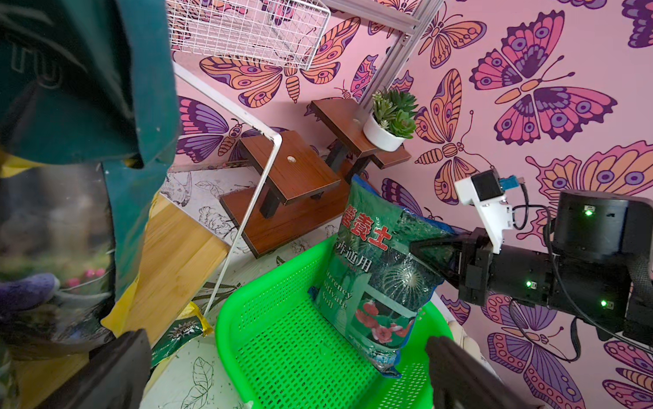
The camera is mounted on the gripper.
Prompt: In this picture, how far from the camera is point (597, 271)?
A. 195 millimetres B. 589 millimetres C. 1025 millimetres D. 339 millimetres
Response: D.

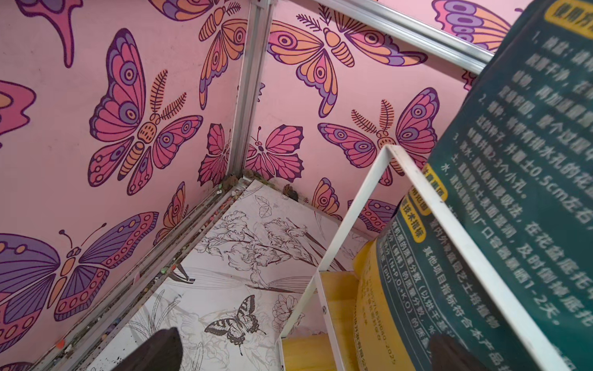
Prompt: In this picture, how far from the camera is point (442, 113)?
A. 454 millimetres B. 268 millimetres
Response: A.

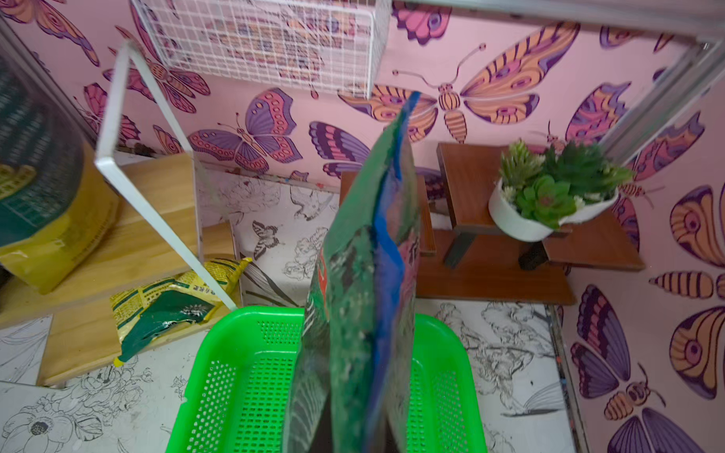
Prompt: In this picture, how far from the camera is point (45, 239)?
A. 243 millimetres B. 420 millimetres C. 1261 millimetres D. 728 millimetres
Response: A.

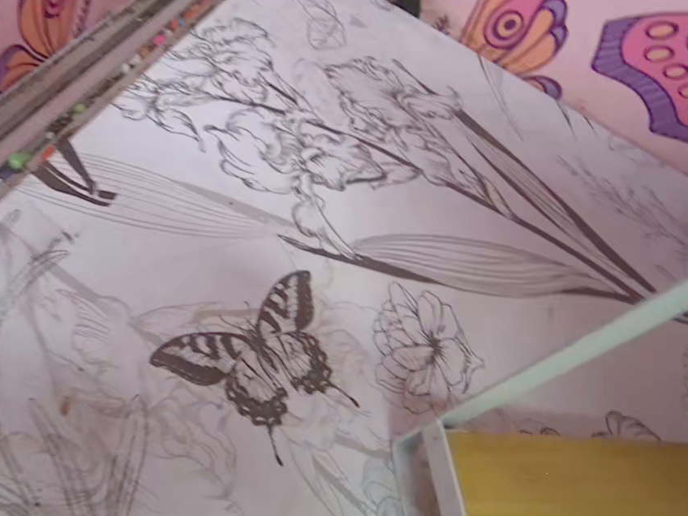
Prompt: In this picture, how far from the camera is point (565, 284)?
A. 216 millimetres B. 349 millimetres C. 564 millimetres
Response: B.

